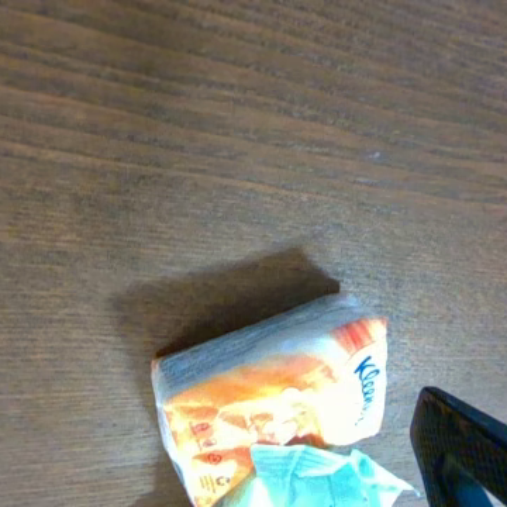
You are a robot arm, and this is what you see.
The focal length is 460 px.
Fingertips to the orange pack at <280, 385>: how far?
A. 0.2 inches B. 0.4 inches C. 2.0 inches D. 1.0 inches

C

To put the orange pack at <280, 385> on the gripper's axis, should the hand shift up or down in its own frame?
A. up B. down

B

